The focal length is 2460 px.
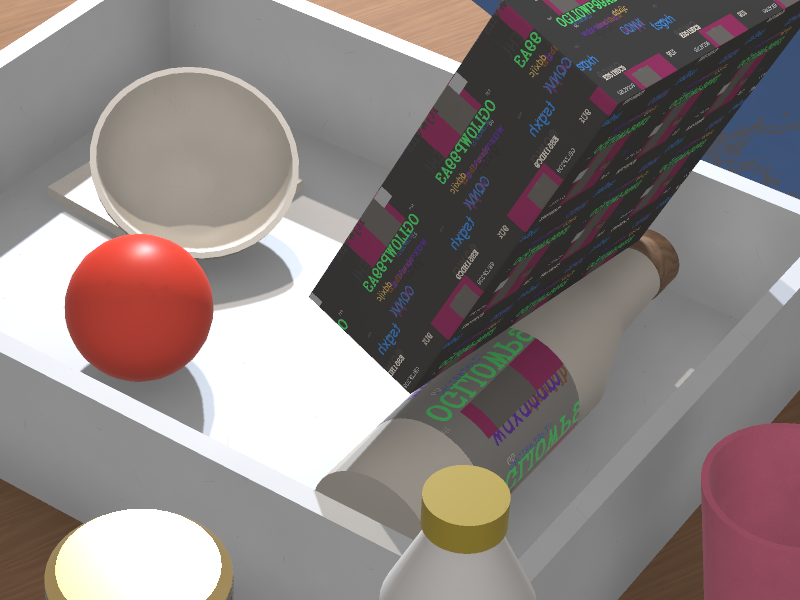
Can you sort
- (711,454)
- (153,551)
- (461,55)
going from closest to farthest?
1. (153,551)
2. (711,454)
3. (461,55)

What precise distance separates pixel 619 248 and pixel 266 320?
0.560 ft

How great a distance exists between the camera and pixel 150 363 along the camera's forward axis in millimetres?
1089

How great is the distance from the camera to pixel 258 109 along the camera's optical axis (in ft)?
3.964

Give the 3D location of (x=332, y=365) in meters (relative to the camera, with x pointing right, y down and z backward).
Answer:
(-0.031, 0.030, -1.136)

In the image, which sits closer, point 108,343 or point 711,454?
point 711,454

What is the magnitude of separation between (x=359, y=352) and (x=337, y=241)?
0.279 feet

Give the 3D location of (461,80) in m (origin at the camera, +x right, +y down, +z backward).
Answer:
(0.023, -0.082, -0.925)

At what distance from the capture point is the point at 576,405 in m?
1.067

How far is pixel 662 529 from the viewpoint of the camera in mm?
1045

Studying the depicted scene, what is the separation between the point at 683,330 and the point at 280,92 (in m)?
0.256

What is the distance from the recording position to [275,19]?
1251 millimetres

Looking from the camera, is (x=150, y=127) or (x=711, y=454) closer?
(x=711, y=454)

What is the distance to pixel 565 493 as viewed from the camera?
1075 millimetres

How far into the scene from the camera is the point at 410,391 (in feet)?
3.246

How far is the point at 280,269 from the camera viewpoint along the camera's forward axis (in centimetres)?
119.0

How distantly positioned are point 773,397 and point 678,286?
0.322 ft
